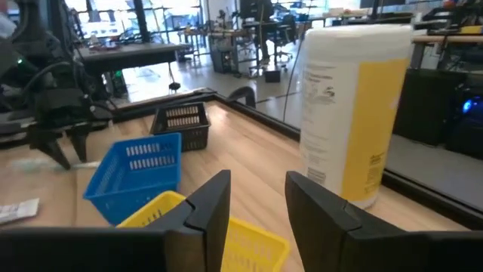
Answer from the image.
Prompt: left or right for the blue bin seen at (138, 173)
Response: left

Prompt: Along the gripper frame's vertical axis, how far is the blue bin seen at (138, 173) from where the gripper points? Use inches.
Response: down by 5.8 in

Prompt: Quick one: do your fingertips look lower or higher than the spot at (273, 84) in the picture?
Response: lower

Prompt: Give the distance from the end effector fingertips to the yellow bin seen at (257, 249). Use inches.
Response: 5.8 in

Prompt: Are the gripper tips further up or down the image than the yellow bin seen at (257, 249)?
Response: up

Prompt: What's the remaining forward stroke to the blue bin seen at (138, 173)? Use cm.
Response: 27.4 cm

